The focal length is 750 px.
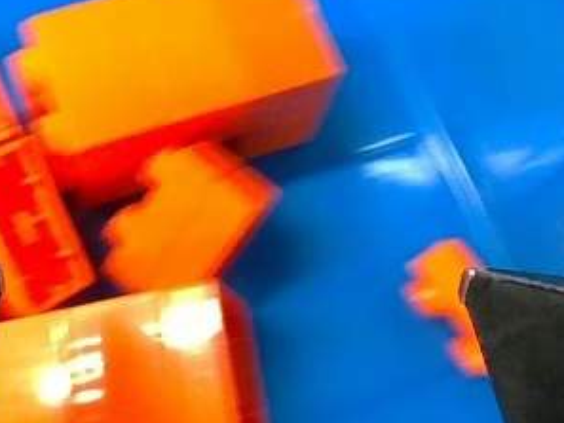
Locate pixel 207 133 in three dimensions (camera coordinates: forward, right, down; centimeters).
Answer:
(14.6, -1.5, -1.5)

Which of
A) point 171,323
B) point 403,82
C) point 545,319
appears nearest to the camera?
point 545,319

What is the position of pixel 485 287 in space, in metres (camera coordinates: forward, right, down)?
(0.100, 0.026, 0.010)

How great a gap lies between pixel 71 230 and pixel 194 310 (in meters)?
0.031

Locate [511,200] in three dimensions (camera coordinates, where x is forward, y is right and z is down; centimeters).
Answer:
(17.2, 4.9, -0.2)

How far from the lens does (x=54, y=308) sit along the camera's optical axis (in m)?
0.138

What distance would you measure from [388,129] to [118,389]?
0.088 metres

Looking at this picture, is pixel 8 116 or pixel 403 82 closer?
pixel 8 116

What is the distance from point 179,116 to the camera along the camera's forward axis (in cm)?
13.6

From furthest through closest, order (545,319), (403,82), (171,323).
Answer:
(403,82) > (171,323) > (545,319)

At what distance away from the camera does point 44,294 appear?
5.23 inches

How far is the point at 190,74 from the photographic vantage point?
14.0 cm

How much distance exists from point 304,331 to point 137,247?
0.038 metres

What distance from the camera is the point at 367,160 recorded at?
171 mm

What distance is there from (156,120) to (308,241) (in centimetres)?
4.4

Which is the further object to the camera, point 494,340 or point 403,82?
point 403,82

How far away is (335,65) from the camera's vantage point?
0.148 m

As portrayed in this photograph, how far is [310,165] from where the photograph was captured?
167 mm

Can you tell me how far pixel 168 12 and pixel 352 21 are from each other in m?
0.054

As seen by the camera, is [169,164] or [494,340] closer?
[494,340]

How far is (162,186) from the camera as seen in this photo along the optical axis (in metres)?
0.142

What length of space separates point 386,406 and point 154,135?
70 mm

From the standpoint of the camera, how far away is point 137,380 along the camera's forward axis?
4.72 inches
